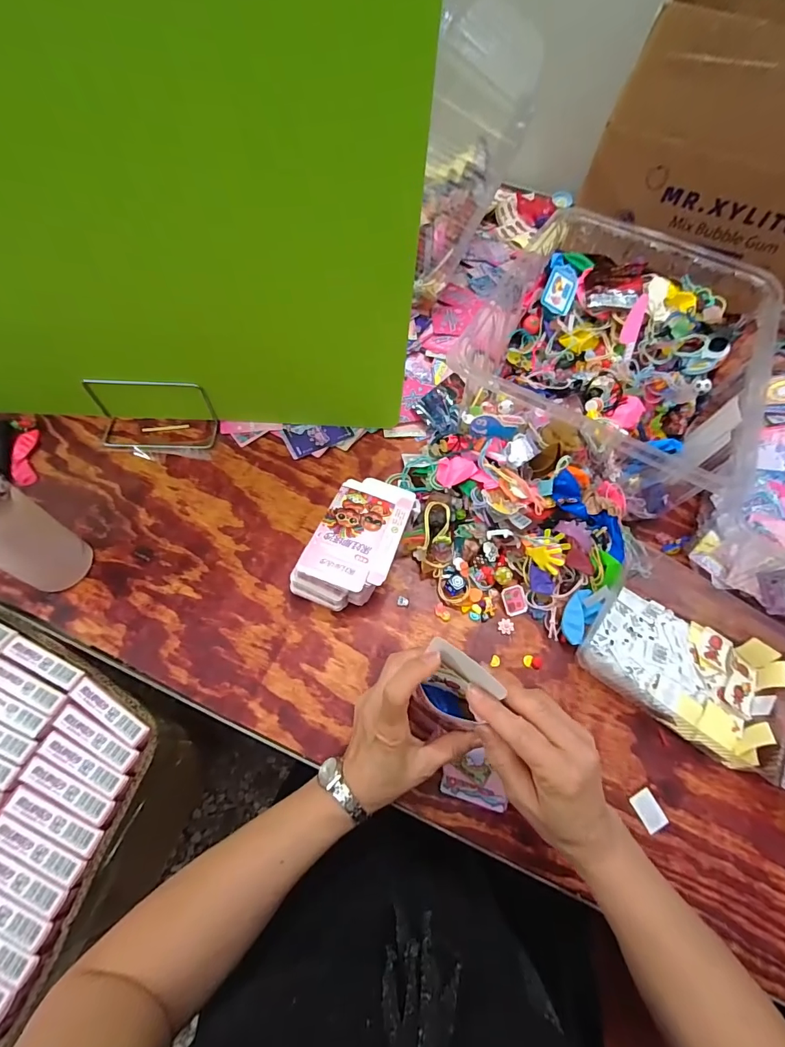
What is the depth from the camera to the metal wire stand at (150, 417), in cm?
57.7
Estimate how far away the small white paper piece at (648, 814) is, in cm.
42.4
